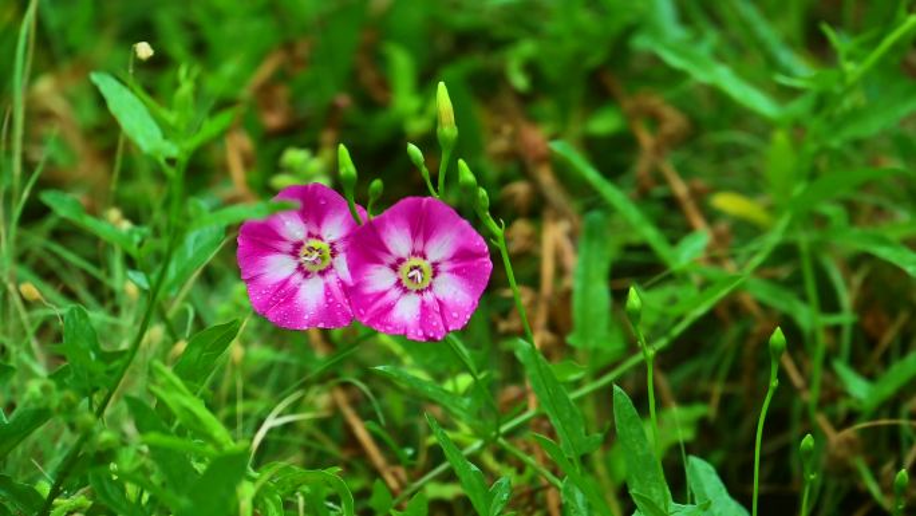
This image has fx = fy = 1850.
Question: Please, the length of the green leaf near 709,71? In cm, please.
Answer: roughly 4.8 cm

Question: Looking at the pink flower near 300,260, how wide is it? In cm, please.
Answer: roughly 3.2 cm

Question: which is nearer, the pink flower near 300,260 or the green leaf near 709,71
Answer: the pink flower

